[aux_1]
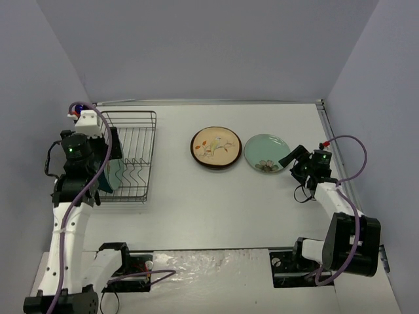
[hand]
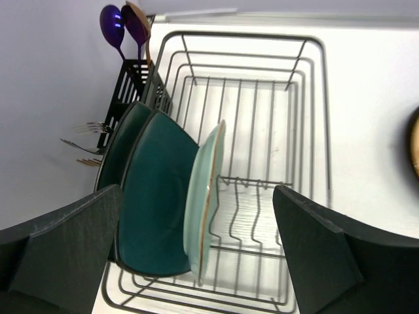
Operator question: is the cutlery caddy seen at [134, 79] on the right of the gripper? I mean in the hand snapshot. no
